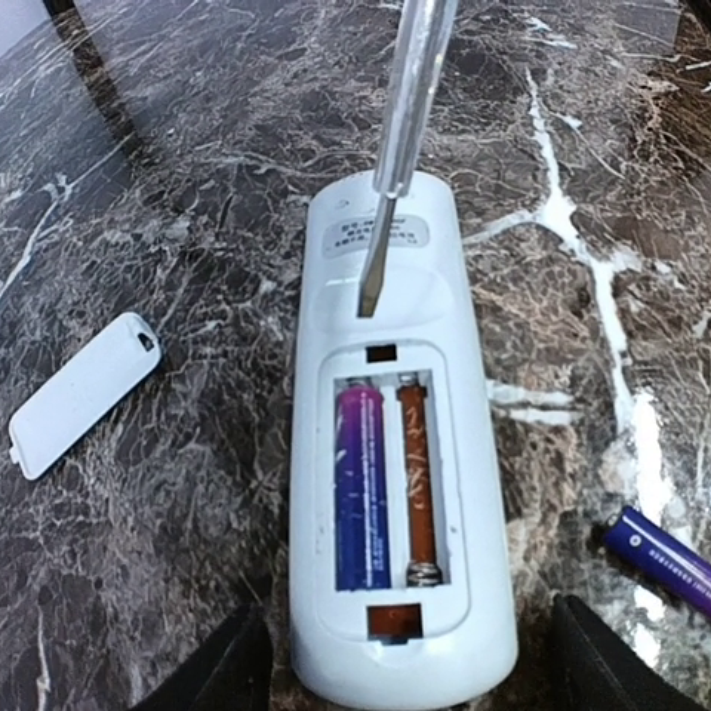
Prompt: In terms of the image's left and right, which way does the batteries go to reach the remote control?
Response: Left

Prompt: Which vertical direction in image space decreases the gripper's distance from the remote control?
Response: Up

